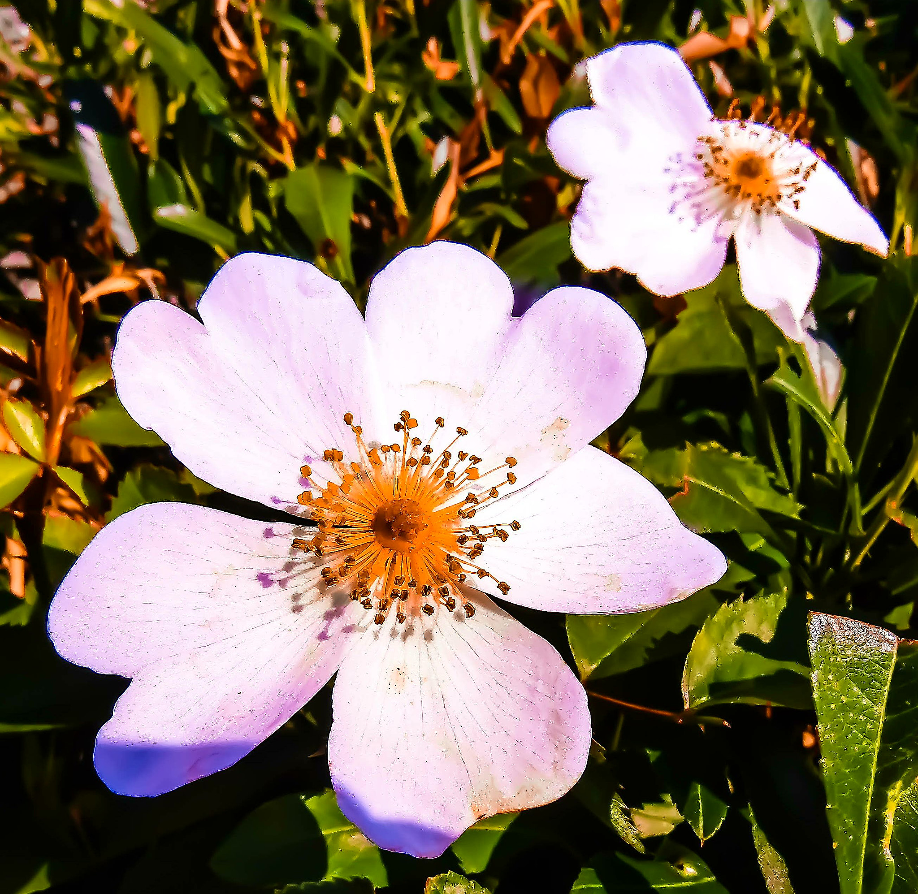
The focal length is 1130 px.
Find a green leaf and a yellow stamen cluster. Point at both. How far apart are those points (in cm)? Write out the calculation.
Green leaf: at (631, 633), depth: about 9.5 cm
Yellow stamen cluster: at (404, 520), depth: about 9.4 cm
Gap across the image: about 2.1 cm
Depth gap = 9.5 - 9.4 = 0.1 cm
Distance = sqrt(gap across the image^2 + depth gap^2) = sqrt(2.1^2 + 0.1^2) = 2.1 cm
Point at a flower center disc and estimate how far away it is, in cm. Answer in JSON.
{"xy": [400, 525], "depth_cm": 9.4}
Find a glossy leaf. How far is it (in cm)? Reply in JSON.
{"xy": [741, 663], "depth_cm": 9.2}
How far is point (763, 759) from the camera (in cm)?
9.8
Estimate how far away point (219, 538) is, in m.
0.088
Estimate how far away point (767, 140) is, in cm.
12.7
